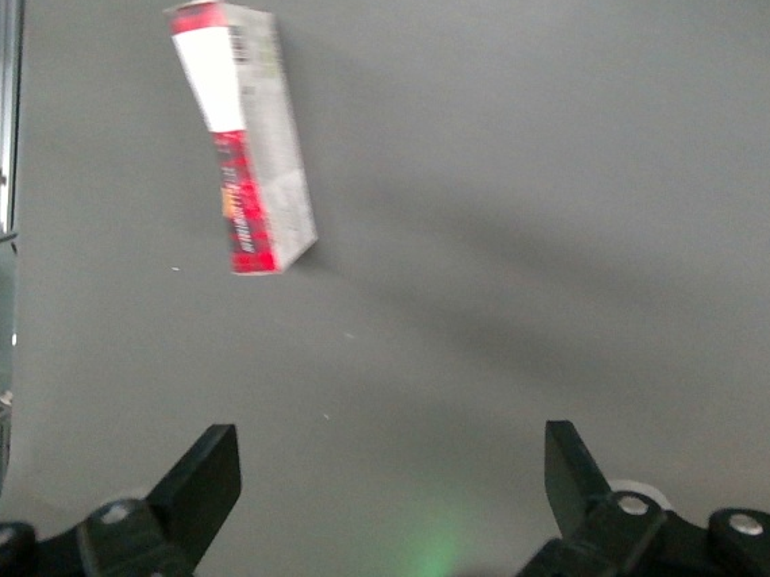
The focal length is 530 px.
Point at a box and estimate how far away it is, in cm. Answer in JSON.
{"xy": [226, 42], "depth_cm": 40.1}
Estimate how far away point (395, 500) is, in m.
0.64
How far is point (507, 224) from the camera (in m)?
0.51
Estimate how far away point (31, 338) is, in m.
0.63
